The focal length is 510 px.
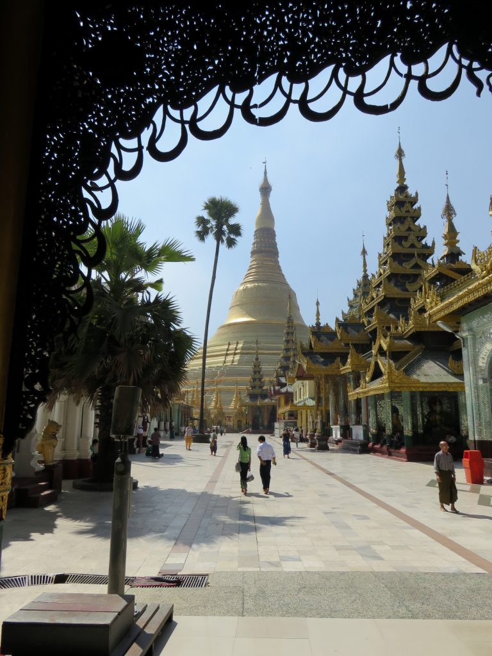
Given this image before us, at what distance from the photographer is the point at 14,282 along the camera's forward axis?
106 inches

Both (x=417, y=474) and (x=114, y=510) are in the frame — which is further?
(x=417, y=474)

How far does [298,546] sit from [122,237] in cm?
835

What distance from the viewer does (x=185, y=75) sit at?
3.01 meters

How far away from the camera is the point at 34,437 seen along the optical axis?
1130 cm

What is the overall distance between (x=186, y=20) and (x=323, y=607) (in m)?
4.68

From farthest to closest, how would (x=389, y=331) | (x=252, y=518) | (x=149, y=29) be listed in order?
(x=389, y=331), (x=252, y=518), (x=149, y=29)

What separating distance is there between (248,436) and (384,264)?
26352mm

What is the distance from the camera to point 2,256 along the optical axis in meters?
2.61

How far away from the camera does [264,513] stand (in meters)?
9.63

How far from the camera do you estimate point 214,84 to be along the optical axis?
9.86 feet

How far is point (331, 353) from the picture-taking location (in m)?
33.0

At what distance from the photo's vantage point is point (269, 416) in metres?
65.0

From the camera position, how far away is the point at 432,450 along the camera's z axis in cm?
2078

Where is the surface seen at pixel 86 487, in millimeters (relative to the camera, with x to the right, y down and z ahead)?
(-3816, 3816, 12297)

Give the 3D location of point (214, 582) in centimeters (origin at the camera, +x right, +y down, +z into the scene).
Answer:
(-33, 267, 539)

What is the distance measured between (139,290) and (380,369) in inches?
574

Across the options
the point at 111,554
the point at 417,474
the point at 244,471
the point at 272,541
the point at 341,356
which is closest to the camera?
the point at 111,554

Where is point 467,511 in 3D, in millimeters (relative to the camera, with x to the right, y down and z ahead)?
(4216, 3486, 9742)

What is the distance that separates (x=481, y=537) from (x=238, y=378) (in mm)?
64240

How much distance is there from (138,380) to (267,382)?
56861mm

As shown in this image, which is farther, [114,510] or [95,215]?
[114,510]

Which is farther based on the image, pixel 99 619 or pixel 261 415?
pixel 261 415
